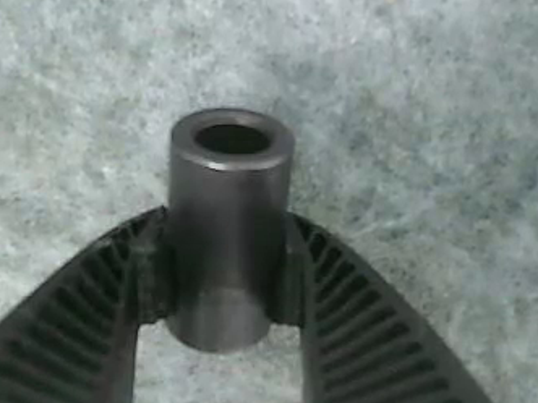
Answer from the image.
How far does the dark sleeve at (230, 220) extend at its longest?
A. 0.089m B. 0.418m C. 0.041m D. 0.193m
C

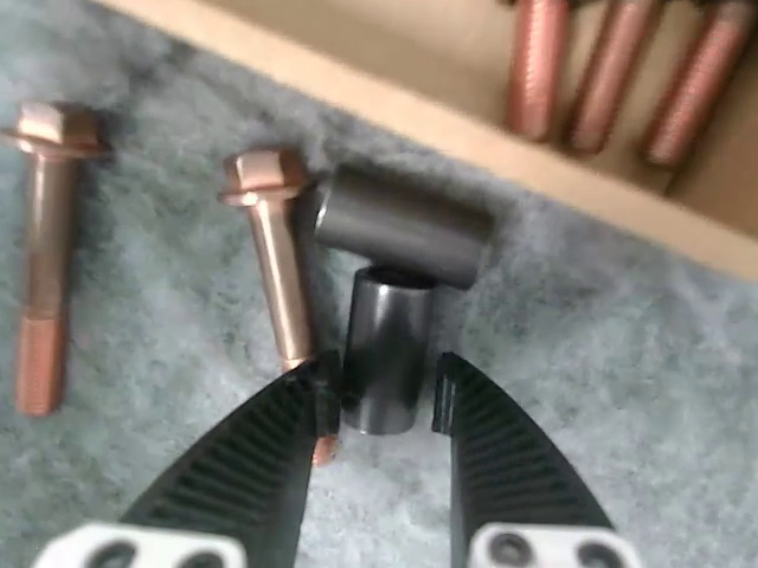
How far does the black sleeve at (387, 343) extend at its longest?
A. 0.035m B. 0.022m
A

